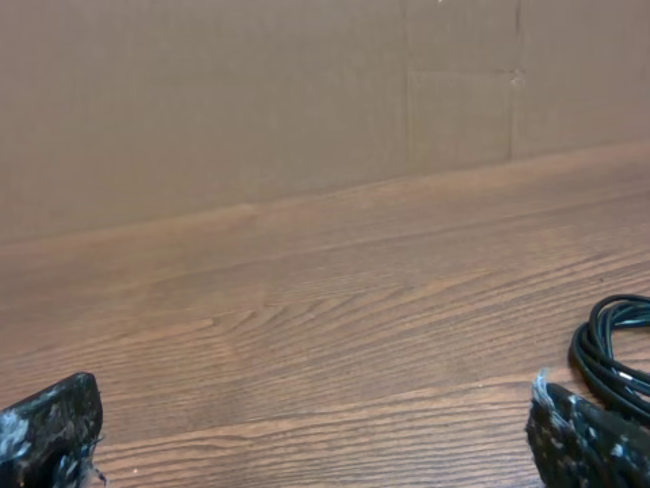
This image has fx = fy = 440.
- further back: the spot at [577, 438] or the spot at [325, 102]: The spot at [325, 102]
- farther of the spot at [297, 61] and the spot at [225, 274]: The spot at [297, 61]
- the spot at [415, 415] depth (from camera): 287mm
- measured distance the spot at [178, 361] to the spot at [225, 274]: 126mm
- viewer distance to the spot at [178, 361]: 361mm
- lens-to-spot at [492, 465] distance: 251mm
